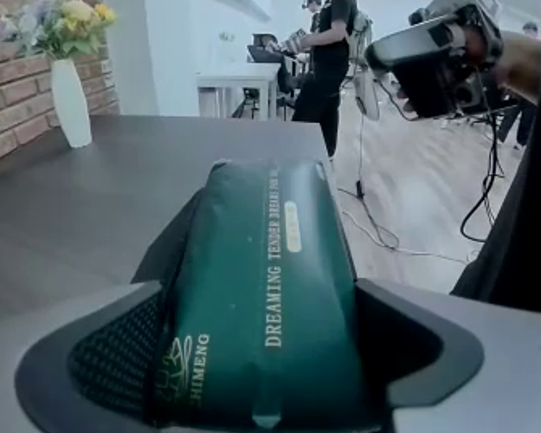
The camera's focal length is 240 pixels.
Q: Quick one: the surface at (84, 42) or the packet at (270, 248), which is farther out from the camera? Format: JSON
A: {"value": "surface at (84, 42)"}
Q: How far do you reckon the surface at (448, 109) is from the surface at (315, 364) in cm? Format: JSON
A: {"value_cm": 26.6}
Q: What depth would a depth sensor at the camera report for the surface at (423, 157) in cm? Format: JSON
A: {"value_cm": 254.4}
